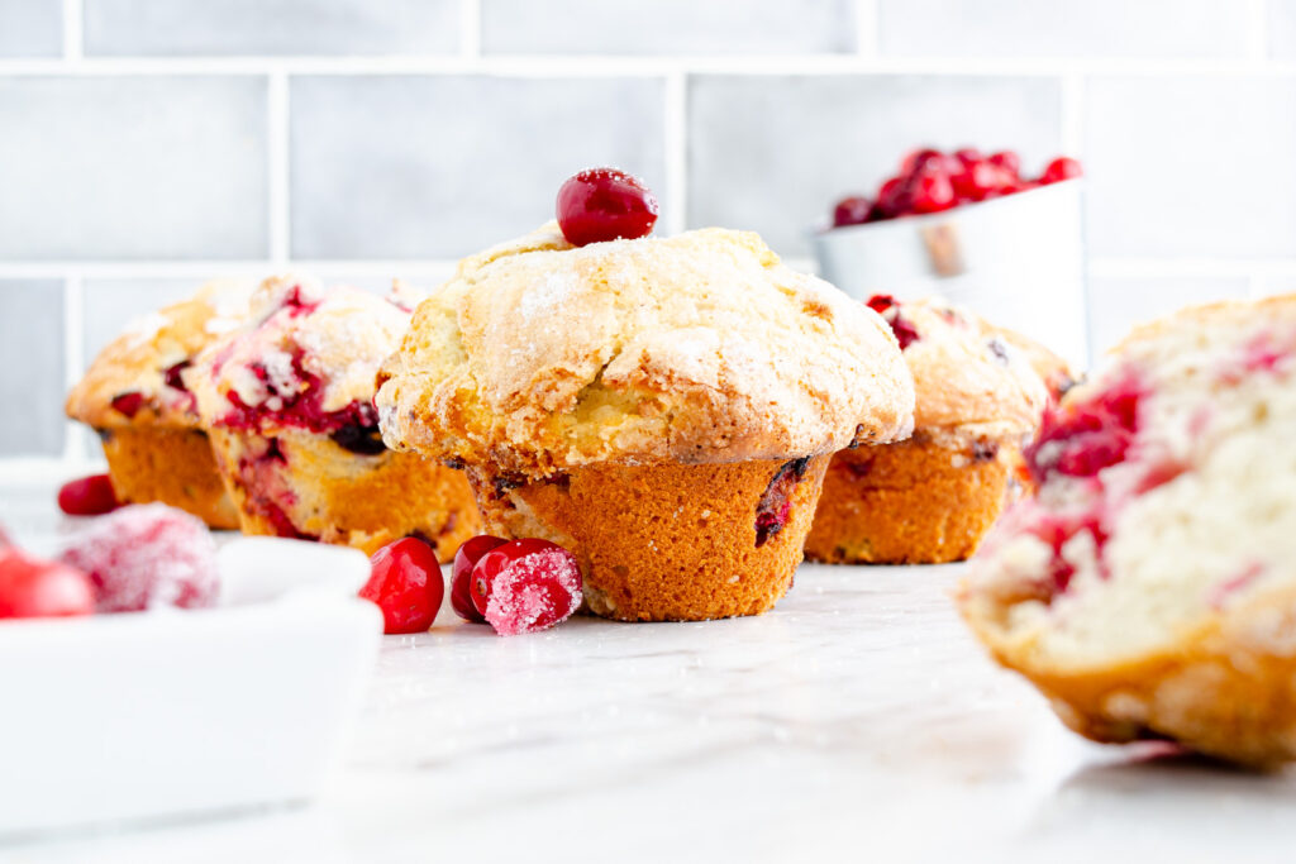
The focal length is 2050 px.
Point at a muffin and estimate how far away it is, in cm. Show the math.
Location: (646, 407)
Edge pixels: (381, 372), (903, 434)
Apparent size = √((903 - 381)² + (434 - 372)²) = 526 px
True size ≈ 8.8 cm
Distance = focal length × true size / apparent size = 2050 × 8.8 / 526 = 34.3 cm
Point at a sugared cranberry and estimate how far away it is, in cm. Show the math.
Location: (147, 558)
Edge pixels: (63, 550), (215, 566)
Apparent size = √((215 - 63)² + (566 - 550)²) = 153 px
True size ≈ 1.9 cm
Distance = focal length × true size / apparent size = 2050 × 1.9 / 153 = 25.5 cm
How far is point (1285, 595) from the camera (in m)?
0.248
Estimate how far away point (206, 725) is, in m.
0.249
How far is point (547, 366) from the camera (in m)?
0.332
